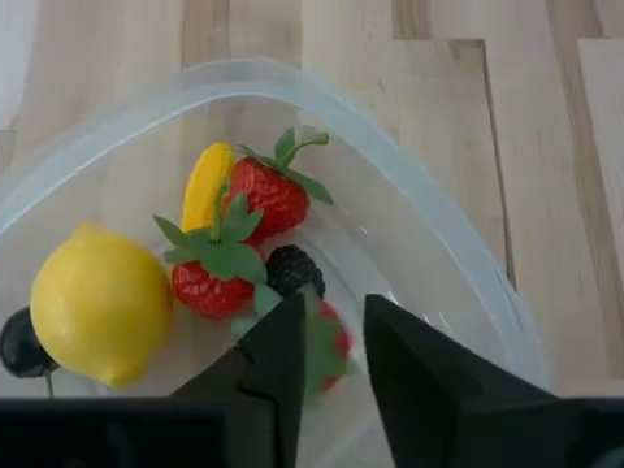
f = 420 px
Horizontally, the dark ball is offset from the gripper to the left.
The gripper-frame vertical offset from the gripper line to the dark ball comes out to 0.03m down.
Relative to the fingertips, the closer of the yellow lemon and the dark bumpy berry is the dark bumpy berry.
